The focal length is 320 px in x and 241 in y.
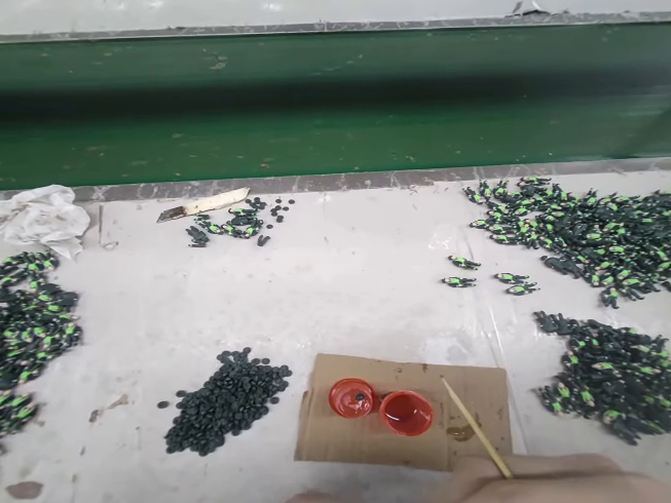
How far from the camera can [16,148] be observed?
1.355ft

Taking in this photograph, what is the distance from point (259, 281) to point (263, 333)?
0.07 meters

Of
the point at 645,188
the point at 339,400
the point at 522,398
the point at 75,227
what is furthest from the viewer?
the point at 645,188

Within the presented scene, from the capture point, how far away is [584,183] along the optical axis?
0.38m

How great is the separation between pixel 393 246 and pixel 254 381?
21.2 cm

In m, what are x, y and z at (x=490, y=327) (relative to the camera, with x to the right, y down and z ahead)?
(0.144, 0.093, 0.293)

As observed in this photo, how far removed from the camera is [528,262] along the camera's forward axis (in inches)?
12.97

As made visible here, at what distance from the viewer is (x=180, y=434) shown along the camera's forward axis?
23.9 cm

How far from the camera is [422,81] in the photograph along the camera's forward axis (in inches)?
19.59

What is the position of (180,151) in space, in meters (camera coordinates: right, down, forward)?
(-0.196, -0.165, 0.407)

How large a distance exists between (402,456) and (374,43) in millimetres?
720

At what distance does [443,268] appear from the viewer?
1.061ft

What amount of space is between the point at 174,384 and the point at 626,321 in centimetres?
41.7

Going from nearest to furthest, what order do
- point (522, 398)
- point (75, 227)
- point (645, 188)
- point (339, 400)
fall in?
point (339, 400) → point (522, 398) → point (75, 227) → point (645, 188)

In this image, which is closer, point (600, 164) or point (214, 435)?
point (214, 435)

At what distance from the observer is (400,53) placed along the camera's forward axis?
1.726 feet

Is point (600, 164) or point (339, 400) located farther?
point (600, 164)

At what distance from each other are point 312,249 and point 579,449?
1.026ft

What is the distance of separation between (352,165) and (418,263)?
7.34 inches

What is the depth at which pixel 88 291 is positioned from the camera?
0.31 m

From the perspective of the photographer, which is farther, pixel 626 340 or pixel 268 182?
pixel 268 182

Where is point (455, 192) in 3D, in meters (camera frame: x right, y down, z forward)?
(0.137, -0.089, 0.373)

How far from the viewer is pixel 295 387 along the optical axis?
26.2cm
